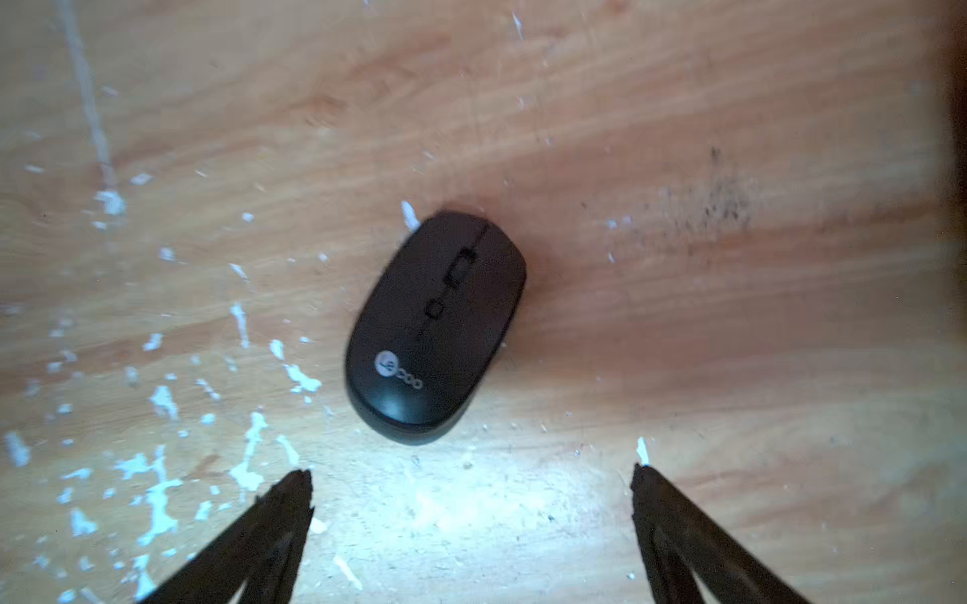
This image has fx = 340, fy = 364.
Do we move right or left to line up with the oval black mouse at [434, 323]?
left
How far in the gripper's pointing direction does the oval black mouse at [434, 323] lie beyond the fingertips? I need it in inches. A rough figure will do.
2 in
